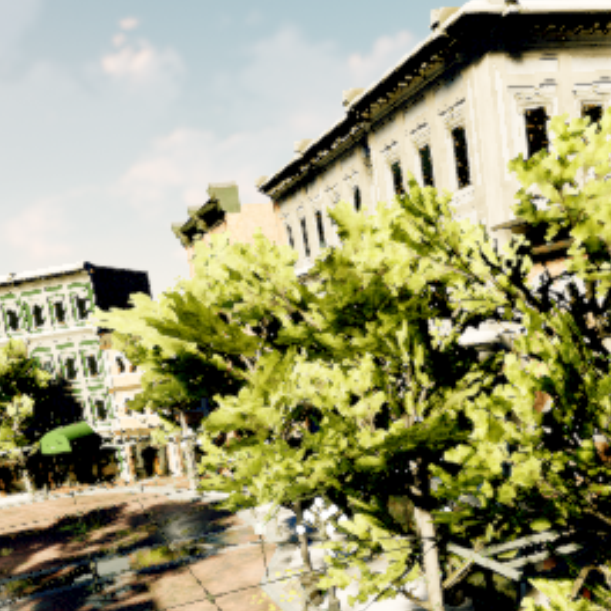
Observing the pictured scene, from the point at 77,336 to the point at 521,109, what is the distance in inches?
1481

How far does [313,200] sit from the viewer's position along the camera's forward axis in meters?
27.9

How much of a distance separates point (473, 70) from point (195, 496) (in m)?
28.7

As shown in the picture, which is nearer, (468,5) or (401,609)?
(468,5)

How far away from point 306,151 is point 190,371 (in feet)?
29.2

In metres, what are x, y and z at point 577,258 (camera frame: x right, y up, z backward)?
(3.20, 0.48, -9.00)

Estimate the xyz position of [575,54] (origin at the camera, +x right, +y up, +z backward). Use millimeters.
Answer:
(6085, 5434, -18120)

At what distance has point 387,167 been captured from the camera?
21.9 metres

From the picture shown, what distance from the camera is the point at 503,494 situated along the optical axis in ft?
30.2

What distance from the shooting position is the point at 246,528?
31.5m

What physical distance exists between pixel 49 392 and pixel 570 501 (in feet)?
148

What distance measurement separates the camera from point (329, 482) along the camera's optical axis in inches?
509

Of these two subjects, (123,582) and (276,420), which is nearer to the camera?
(276,420)

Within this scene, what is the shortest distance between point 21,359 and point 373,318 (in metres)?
38.7

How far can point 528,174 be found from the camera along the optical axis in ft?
27.5

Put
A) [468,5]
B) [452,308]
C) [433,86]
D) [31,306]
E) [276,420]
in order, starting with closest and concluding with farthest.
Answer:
[452,308], [468,5], [433,86], [276,420], [31,306]

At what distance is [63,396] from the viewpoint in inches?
1936

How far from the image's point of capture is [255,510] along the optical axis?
34229 mm

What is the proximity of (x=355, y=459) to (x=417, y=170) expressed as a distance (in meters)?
9.90

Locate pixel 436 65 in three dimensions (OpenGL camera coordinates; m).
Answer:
(3.05, 5.36, -18.68)

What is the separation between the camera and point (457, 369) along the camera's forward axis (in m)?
12.9

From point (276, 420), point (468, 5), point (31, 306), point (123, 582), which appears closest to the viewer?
point (468, 5)
